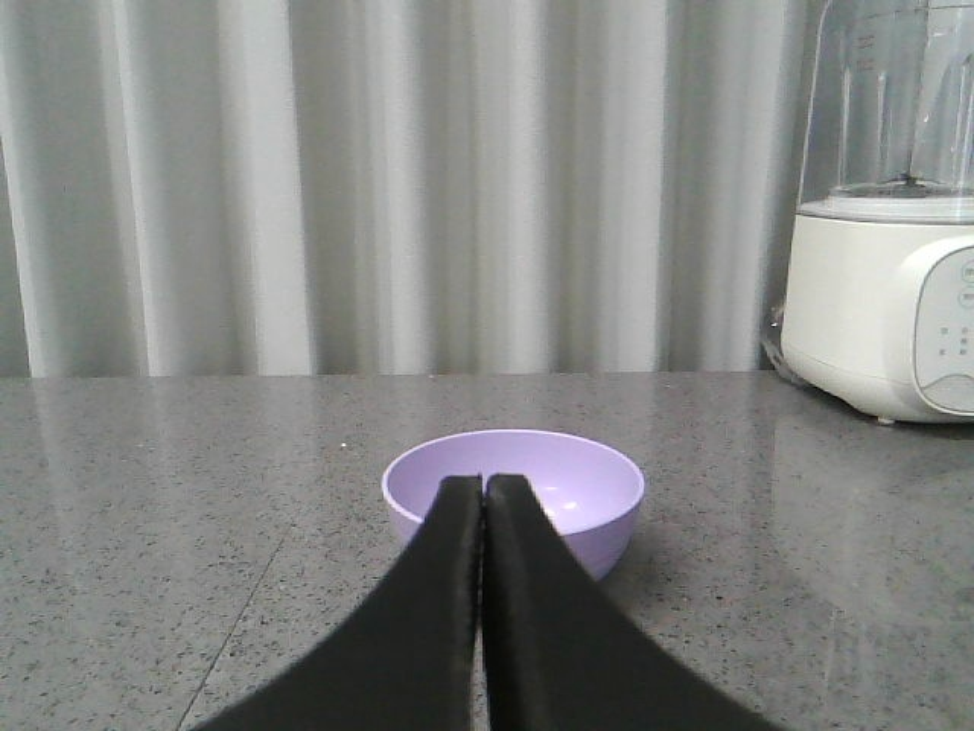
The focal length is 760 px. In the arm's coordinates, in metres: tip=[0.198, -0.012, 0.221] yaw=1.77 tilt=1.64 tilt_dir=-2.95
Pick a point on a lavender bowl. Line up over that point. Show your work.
Lavender bowl: pixel (589, 488)
Where the gripper would land: below the image
Error right in the image: about 0.061 m
Error up in the image: about 0.272 m
Image right, in the arm's axes = (cos(yaw), sin(yaw)) = (cos(1.77), sin(1.77)) = (-0.198, 0.980)
Image up, in the arm's axes = (-sin(yaw), cos(yaw)) = (-0.980, -0.198)
Move = error right * image right + error up * image up = 0.061 * (-0.198, 0.980) + 0.272 * (-0.980, -0.198) = (-0.279, 0.006) m
Target = tip + move = (0.198, -0.012) + (-0.279, 0.006) = (-0.081, -0.006) m
Length of the move = sqrt((-0.279)^2 + 0.006^2) = 0.279 m
Lined up already (within 0.02 m)? 0.279 >= 0.02, so no
